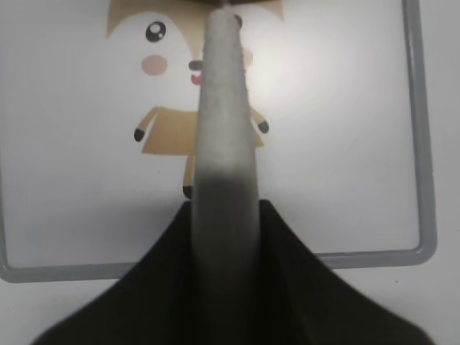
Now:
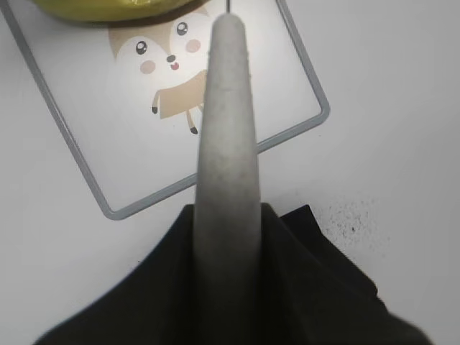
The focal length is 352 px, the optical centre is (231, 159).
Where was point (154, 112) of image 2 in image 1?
[137, 138]
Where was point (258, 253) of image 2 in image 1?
on the gripper
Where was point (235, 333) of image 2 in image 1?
on the gripper
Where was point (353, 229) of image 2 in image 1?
out of view
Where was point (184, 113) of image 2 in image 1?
[184, 158]
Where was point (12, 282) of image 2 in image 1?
out of view
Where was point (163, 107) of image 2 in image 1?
[154, 136]
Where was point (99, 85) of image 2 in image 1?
[70, 66]
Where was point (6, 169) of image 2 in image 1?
out of view
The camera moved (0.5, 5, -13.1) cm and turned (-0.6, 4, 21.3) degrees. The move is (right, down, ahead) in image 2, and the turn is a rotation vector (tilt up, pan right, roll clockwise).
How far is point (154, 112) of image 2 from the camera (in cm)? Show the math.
Match in image 1: (137, 138)
Lens distortion: small
Without the rotation = (137, 138) rotated by (0.6, -4, -21.3) degrees = (109, 175)
Shift in y = 175 − 112 = 63 px
Pixels from centre = 175 − 159 = 16 px
Depth = (focal length × move down − pixels from centre × move ahead) ÷ shift = (352 × 5 − 16 × (-13.1)) ÷ 63 = (1760 − (-209.6)) ÷ 63 = 1969.6 ÷ 63 = 31.3 cm
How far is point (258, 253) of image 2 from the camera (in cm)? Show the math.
Match in image 1: it moves with the camera, so can't triangulate
Depth by eye ≈ 9.4 cm
